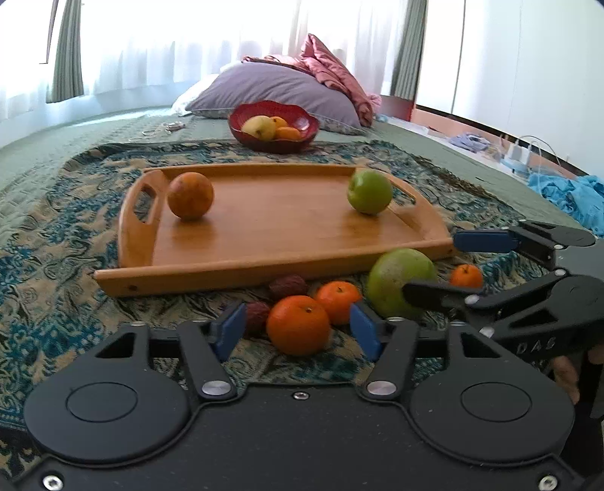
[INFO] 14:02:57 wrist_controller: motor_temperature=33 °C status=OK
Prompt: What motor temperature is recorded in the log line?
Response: The recorded motor temperature is 33 °C.

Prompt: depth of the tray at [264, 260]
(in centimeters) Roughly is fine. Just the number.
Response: 22

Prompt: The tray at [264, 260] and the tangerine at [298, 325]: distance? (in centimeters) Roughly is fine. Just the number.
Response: 7

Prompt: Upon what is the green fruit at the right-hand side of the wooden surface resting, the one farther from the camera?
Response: It is resting on the wooden tray.

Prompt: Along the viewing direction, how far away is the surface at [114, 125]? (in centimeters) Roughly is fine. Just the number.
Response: 90

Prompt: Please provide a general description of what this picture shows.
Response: The picture shows a black robotic gripper with blue fingertips facing a wooden tray and assorted fruit on a patterned cloth, with a bowl, a pillow and curtained windows in the background.

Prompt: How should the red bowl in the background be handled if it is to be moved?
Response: It should be kept level and lifted steadily with support from beneath so that the fruit inside does not roll out.

